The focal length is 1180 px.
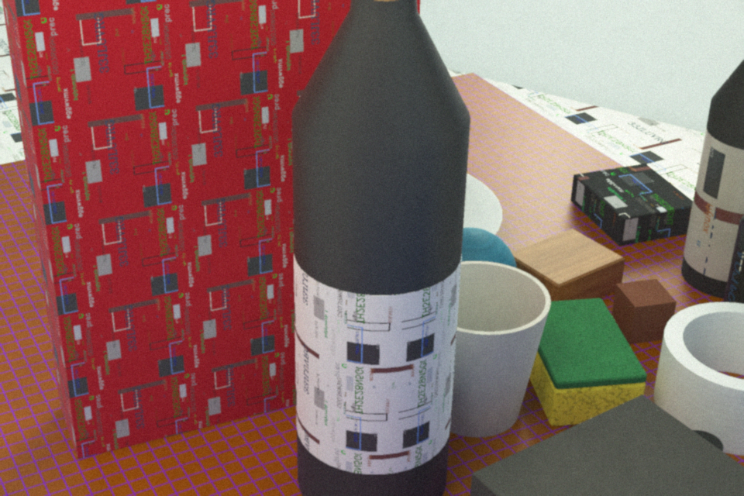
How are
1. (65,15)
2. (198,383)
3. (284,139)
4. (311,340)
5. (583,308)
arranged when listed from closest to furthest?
1. (65,15)
2. (311,340)
3. (284,139)
4. (198,383)
5. (583,308)

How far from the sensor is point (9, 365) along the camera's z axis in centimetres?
78.4

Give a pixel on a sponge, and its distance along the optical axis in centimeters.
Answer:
(583, 363), 73.8 centimeters

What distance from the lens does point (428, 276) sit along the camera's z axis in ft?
1.91

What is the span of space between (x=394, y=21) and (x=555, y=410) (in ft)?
0.98

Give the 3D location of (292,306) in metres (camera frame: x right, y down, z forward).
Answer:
(-0.048, 0.036, 0.714)

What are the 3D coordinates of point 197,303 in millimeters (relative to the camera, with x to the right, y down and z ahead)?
(-102, 32, 685)

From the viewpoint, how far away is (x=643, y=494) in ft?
2.04

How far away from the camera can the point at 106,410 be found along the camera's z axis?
0.69m

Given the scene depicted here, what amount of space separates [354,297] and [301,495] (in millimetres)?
158

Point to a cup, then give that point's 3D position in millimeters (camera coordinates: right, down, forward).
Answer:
(494, 355), at (72, 63, 686)

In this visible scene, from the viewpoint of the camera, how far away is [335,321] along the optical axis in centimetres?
59.4

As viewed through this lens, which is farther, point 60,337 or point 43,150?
point 60,337

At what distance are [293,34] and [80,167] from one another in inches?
5.20

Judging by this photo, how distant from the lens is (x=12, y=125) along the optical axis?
3366 millimetres

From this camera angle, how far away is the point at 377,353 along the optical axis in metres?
0.60

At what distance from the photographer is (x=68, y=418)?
2.327 feet

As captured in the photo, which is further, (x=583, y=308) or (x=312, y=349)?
(x=583, y=308)

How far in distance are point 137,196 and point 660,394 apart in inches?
13.86
